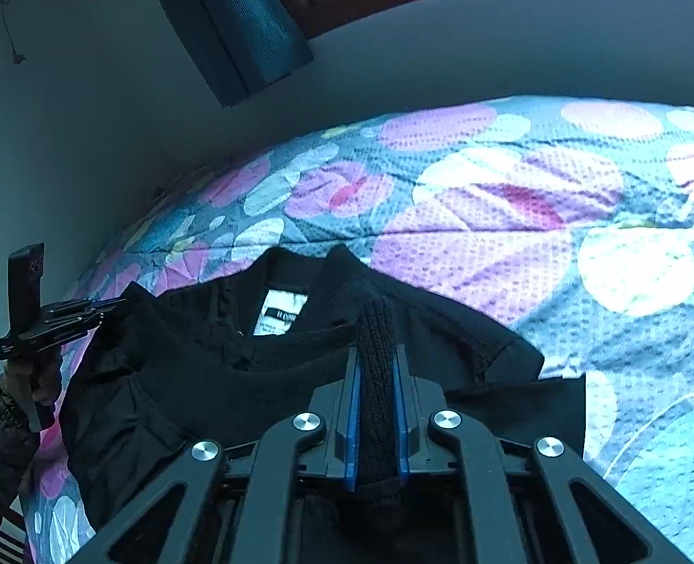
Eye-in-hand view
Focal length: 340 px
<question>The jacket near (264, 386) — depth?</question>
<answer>8.3 in</answer>
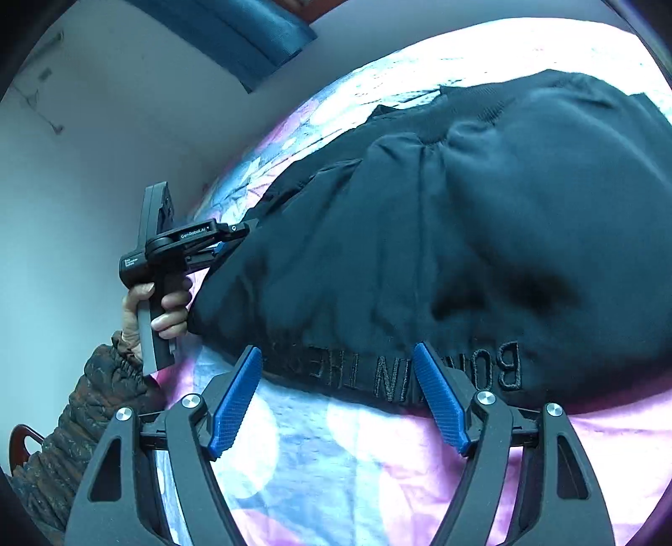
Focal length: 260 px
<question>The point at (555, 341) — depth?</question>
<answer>2.8 in</answer>
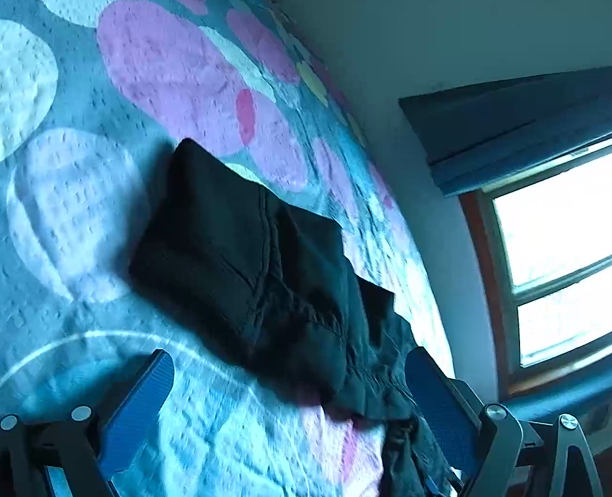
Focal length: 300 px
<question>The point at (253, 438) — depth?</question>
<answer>4.8 in</answer>
